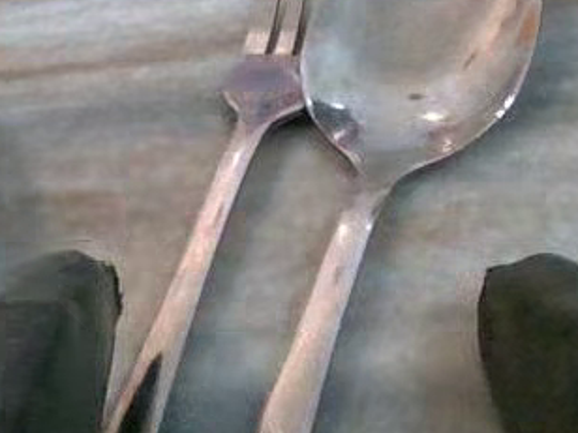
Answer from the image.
From the viewpoint of this photo, the spot at column 560, row 424 is 8.2 cm away.
Relative to the fork at column 177, row 306, the spot at column 29, row 192 is further back by 2.2 cm.
Between the spot at column 289, row 362 and the spot at column 477, row 19, the one that lies farther from the camera is the spot at column 477, row 19.
Taking depth into account, the spot at column 560, row 424 and the fork at column 177, row 306 are 5.4 cm apart.
